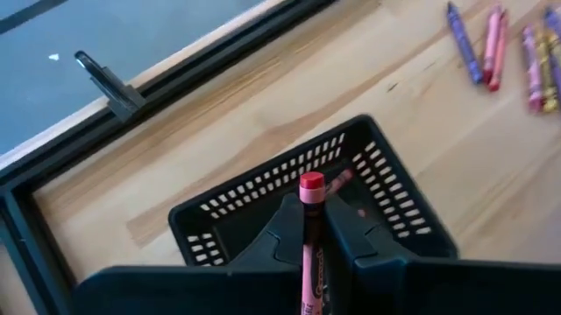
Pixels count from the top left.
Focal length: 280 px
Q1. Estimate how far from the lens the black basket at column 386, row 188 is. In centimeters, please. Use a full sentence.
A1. The black basket at column 386, row 188 lies at roughly 21.1 cm from the camera.

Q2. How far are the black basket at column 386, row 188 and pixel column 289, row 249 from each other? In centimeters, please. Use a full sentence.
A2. distance from the black basket at column 386, row 188 to pixel column 289, row 249 is roughly 16.4 cm

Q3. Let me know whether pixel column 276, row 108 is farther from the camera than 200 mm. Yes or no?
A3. Yes

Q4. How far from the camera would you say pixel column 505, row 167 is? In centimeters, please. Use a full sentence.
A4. The camera sees pixel column 505, row 167 at a depth of 24.7 cm.

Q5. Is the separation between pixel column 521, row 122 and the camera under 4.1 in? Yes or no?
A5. No

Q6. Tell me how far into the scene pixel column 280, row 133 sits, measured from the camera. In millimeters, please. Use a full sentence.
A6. The estimated depth of pixel column 280, row 133 from the camera is 253 mm.

